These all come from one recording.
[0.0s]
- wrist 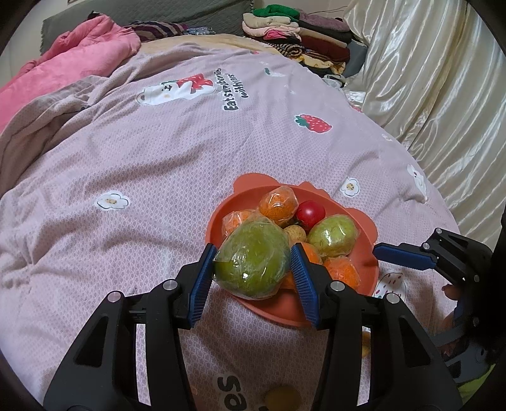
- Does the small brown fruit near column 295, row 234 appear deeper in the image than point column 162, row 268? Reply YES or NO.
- YES
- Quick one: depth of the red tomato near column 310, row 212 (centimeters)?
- 17.9cm
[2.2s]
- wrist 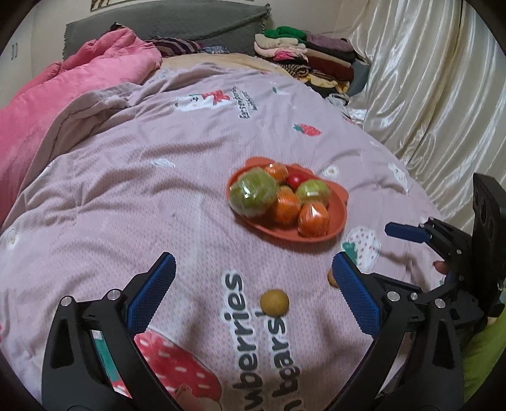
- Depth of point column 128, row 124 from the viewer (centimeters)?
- 30.2cm
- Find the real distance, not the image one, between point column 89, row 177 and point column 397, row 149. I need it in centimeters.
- 166.1cm
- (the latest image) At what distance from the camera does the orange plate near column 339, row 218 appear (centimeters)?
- 22.9cm
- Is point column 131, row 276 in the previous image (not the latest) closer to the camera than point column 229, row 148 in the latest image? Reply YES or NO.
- YES
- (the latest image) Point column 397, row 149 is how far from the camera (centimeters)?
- 113.3cm
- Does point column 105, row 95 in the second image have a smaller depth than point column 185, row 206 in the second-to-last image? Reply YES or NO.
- NO
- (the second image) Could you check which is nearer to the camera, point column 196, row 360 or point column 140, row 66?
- point column 196, row 360
